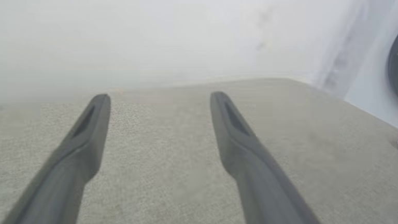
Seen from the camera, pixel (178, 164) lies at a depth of 252 mm.
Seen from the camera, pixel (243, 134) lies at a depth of 86 mm.
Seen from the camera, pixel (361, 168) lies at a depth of 318 mm.
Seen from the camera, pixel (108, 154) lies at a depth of 241 mm.
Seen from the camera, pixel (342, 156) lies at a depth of 328 mm.
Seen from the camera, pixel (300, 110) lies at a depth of 418 mm.
